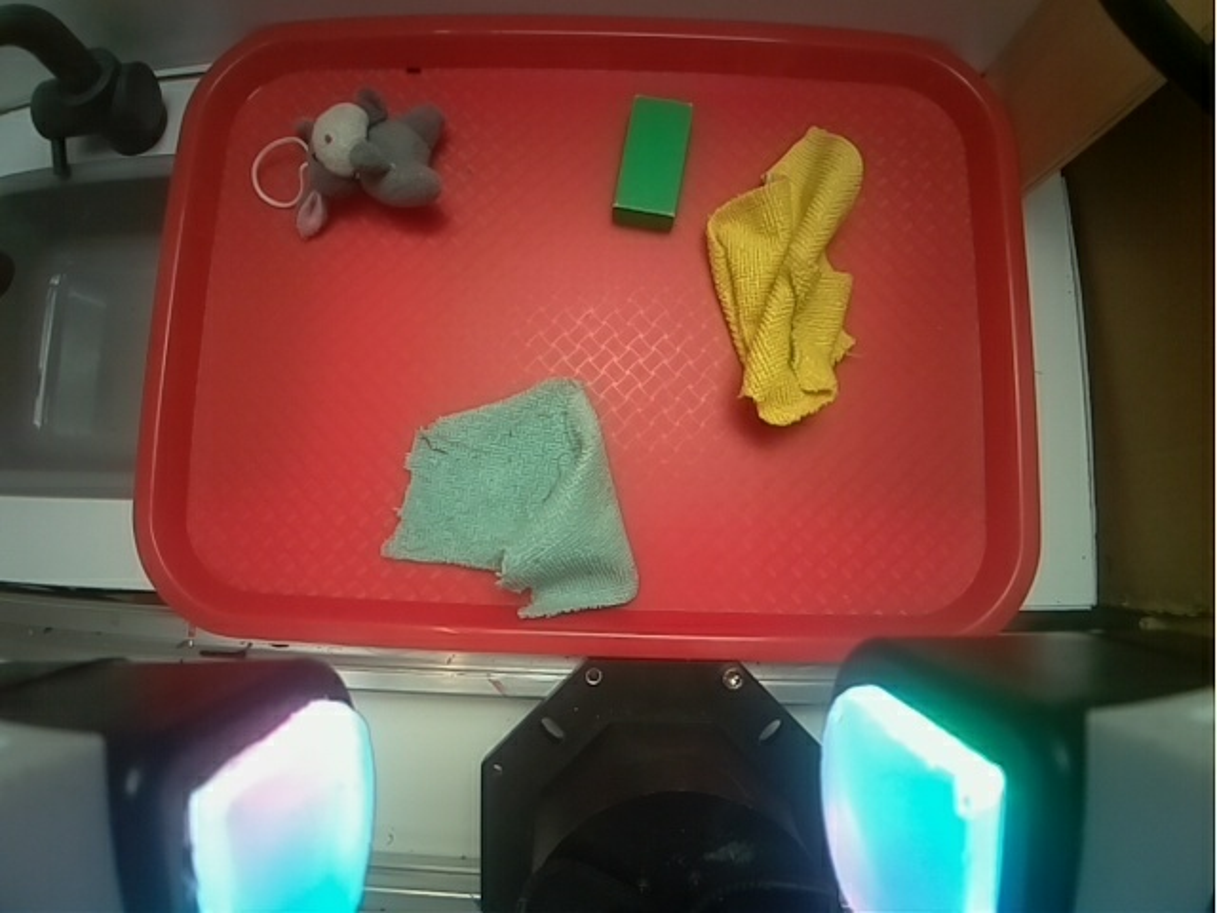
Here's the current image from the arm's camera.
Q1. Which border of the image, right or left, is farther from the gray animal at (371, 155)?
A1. Right.

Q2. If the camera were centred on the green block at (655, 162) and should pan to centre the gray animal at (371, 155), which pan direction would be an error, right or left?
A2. Right.

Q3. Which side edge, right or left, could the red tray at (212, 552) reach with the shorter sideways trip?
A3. Left.

